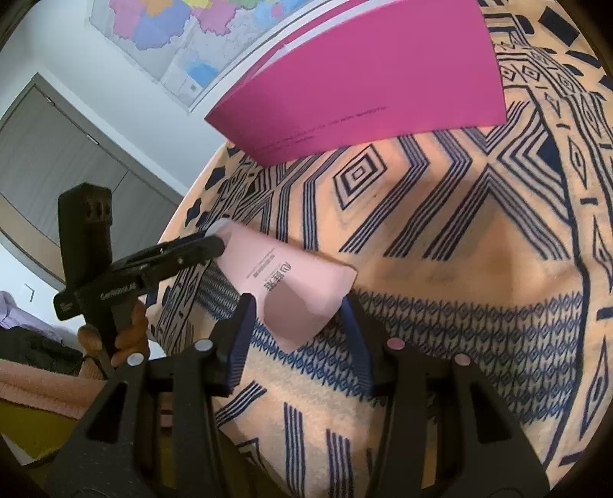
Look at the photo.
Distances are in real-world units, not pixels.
What's the straight distance from the spot at pixel (222, 270) over to the spot at pixel (183, 336)?

107 millimeters.

What's the straight distance from the spot at pixel (460, 323) over to the spot at pixel (141, 325)?

262 millimeters.

What's the straight distance from the spot at pixel (266, 92) over to the spot at pixel (246, 228)?

124 millimeters.

Would the spot at pixel (141, 325) be more than 100 millimeters from the camera in this shot?

Yep.

Looking at this photo, would you say the spot at pixel (447, 208) is nearer to the camera than the spot at pixel (246, 228)?

Yep.

The spot at pixel (222, 270) or the spot at pixel (183, 336): which one is farther away from the camera?

The spot at pixel (183, 336).

I'd like the distance from the camera to the spot at pixel (266, 92).

177 millimeters.

